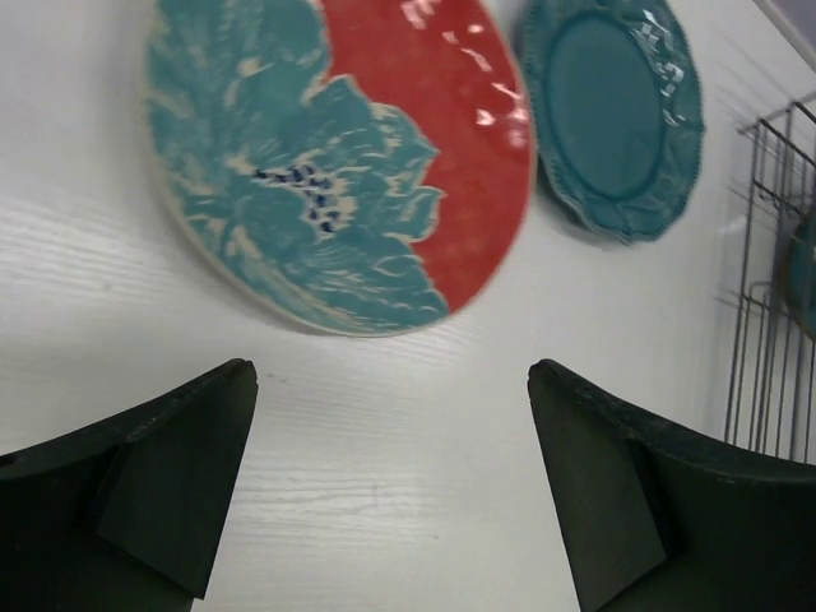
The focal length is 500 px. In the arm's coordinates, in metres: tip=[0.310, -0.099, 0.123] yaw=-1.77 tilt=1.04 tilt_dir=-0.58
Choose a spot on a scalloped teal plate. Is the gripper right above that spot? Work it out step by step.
Scalloped teal plate: at (616, 92)
Spot straight below the gripper: (277, 355)
Error right in the image: about 0.251 m
Error up in the image: about 0.190 m
Image right, in the arm's axes = (cos(yaw), sin(yaw)) = (cos(-1.77), sin(-1.77)) = (-0.198, -0.980)
Image up, in the arm's axes = (-sin(yaw), cos(yaw)) = (0.980, -0.198)
Move = error right * image right + error up * image up = 0.251 * (-0.198, -0.980) + 0.190 * (0.980, -0.198) = (0.137, -0.284) m
Target = tip + move = (0.310, -0.099) + (0.137, -0.284) = (0.447, -0.383) m
Length of the move = sqrt(0.137^2 + (-0.284)^2) = 0.315 m
Lined up (within 0.02 m)? 0.315 >= 0.02, so no
